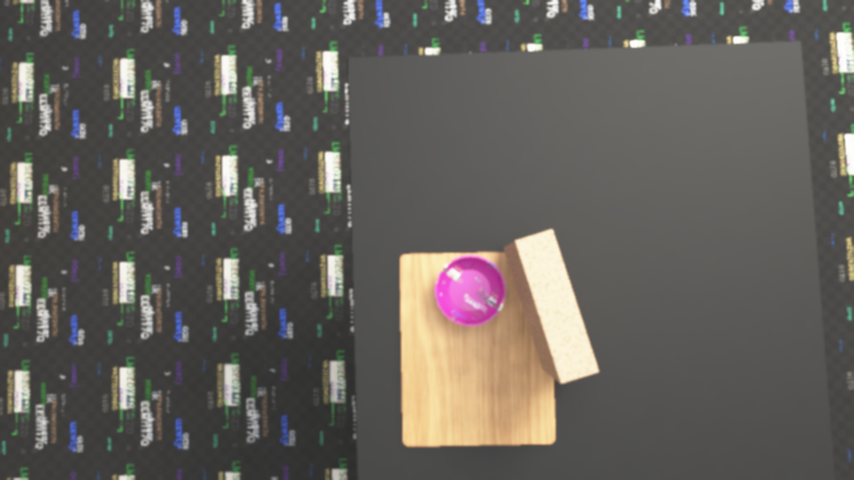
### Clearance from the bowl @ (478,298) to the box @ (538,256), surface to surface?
1.7cm

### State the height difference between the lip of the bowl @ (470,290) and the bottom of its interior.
2.3cm

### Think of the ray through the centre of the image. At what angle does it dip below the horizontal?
86°

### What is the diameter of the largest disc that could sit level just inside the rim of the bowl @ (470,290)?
10.2cm

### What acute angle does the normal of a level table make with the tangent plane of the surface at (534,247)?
90°

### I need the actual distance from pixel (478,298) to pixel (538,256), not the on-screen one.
17.2cm

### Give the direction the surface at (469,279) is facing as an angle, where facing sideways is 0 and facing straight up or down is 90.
90°

